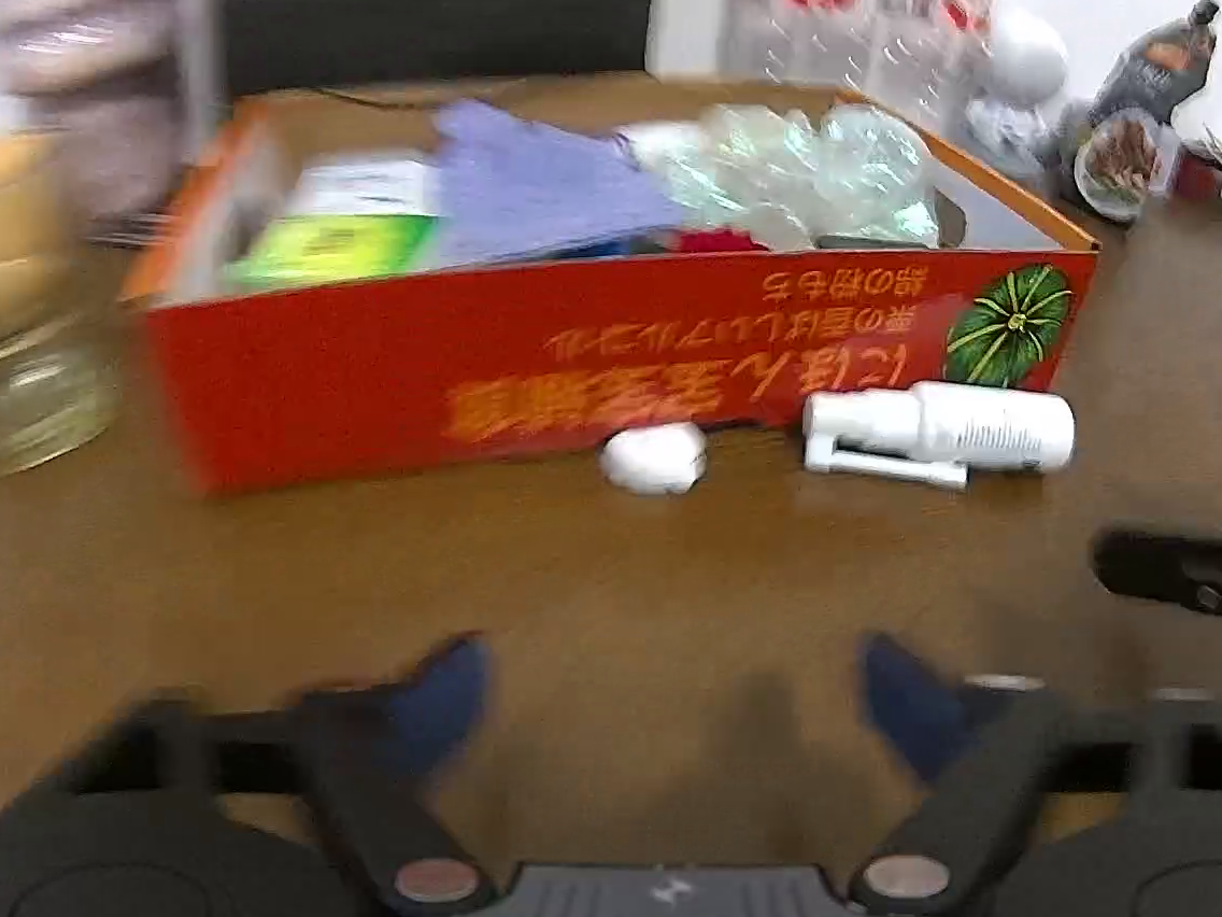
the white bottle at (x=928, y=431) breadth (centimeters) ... 3.4
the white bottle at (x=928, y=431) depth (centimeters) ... 25.5
